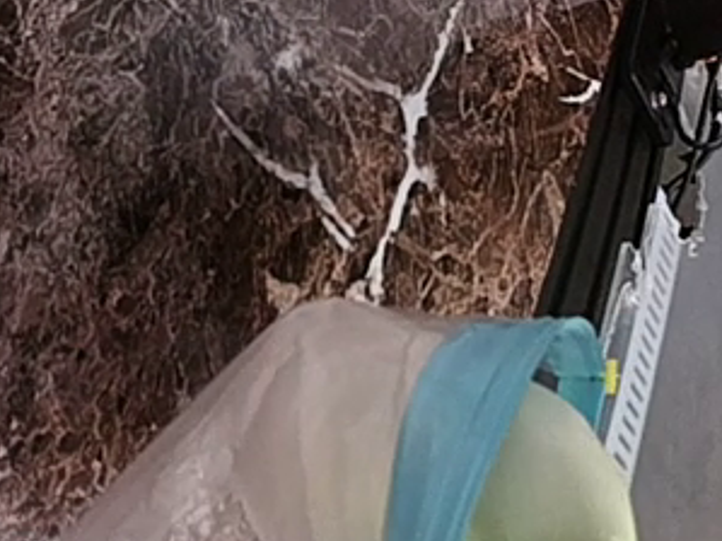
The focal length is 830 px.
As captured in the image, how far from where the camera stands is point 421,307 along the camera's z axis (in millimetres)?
309

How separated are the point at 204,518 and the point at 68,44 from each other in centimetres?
13.6

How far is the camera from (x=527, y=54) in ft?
1.30

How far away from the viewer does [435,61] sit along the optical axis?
1.105 ft

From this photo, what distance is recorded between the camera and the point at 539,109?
0.40 meters

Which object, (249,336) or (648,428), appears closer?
(249,336)

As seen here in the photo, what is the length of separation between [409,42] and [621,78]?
20.9cm

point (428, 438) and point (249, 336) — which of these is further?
point (249, 336)

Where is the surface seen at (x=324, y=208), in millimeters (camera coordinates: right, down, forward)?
(-12, -21, 278)

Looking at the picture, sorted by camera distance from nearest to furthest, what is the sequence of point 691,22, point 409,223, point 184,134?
point 184,134 < point 409,223 < point 691,22

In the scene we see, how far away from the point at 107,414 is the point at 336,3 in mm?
170

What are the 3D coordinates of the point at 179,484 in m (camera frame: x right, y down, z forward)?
(-0.051, 0.059, 0.222)

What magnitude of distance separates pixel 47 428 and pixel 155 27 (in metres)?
0.12

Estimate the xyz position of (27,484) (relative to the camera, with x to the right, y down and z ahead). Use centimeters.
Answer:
(-8.2, 5.3, 18.9)

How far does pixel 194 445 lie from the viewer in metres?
0.23

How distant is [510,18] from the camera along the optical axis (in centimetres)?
38.7

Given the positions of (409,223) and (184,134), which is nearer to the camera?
(184,134)

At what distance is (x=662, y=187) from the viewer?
1.674 feet

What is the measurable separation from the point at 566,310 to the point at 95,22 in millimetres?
264

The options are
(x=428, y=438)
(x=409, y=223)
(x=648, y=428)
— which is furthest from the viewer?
(x=648, y=428)

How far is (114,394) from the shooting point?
21.1cm

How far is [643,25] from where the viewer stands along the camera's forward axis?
50.2 centimetres

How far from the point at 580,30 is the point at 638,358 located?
19.0 centimetres
